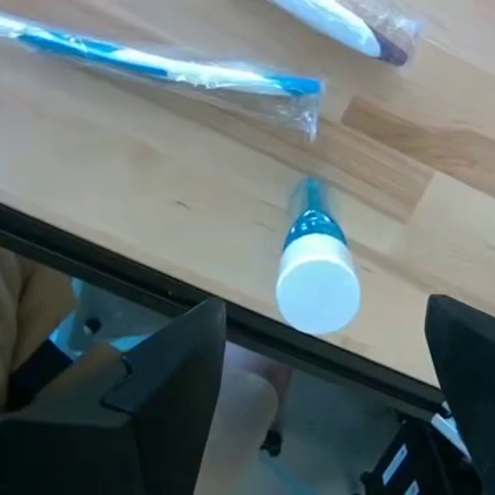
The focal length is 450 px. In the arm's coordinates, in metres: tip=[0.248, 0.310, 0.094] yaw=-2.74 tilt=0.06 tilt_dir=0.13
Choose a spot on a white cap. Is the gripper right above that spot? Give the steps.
White cap: pixel (318, 282)
Where the gripper would land: (334, 284)
Gap right in the image ≈ -0.005 m
Gap up in the image ≈ 0.001 m
Image right, in the arm's axes = (cos(yaw), sin(yaw)) = (cos(-2.74), sin(-2.74)) = (-0.920, -0.391)
Image up, in the arm's axes = (-sin(yaw), cos(yaw)) = (0.391, -0.920)
Move = gap right × image right + gap up × image up = -0.005 × (-0.920, -0.391) + 0.001 × (0.391, -0.920) = (0.005, 0.001) m
New position = tip + move = (0.248, 0.310) + (0.005, 0.001) = (0.253, 0.311) m
Distance to move = √(0.005² + 0.001²) = 0.005 m
Lined up (within 0.02 m)? 0.005 < 0.02, so yes
